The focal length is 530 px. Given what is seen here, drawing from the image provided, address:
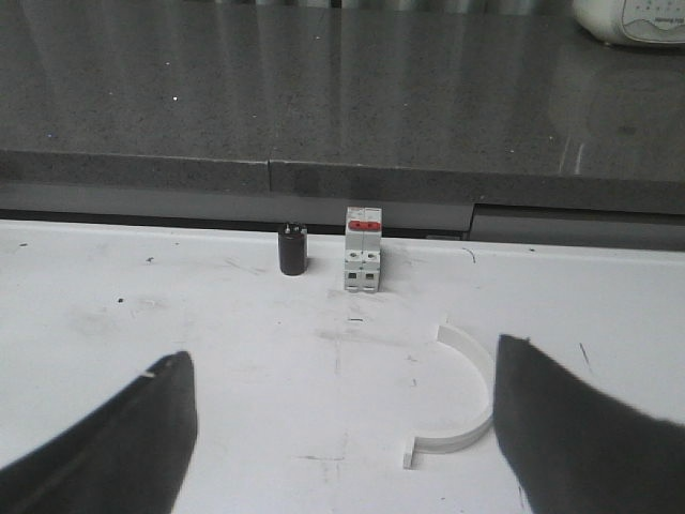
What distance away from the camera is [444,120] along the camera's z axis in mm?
639

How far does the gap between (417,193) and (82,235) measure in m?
0.380

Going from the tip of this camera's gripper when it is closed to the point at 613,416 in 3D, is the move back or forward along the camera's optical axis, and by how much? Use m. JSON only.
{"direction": "back", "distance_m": 0.034}

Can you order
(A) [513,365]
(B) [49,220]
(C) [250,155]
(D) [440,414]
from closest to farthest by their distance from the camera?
(A) [513,365] < (D) [440,414] < (C) [250,155] < (B) [49,220]

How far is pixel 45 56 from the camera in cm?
78.8

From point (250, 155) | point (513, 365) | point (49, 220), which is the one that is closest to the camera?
point (513, 365)

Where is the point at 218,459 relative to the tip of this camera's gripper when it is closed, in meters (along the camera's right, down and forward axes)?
(-0.092, 0.127, 0.277)

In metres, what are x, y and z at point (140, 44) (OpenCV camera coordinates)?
(-0.314, -0.316, 0.840)

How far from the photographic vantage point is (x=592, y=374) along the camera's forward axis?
1.510 feet

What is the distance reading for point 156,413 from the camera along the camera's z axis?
0.094 metres

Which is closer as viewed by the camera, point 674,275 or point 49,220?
point 674,275

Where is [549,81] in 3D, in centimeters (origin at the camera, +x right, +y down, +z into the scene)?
(29.3, -22.6, 73.9)

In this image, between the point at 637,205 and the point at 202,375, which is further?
the point at 637,205

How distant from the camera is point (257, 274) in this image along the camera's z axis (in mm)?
555

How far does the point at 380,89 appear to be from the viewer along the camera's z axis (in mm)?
713

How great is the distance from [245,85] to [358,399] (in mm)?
465

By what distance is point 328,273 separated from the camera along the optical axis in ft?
1.832

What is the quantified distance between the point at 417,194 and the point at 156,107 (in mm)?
342

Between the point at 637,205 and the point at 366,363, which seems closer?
the point at 366,363

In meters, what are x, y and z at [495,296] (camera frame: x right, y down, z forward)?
(0.158, 0.052, 0.537)

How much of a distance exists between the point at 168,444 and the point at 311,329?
1.309ft

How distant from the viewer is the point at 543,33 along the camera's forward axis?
3.017 ft

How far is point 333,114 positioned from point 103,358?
37.5 cm

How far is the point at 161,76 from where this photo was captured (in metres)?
0.735

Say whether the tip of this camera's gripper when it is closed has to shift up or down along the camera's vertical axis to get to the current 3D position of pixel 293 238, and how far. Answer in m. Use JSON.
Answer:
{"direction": "up", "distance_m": 0.038}

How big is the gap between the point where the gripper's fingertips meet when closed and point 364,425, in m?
0.321

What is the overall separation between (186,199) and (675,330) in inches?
20.41
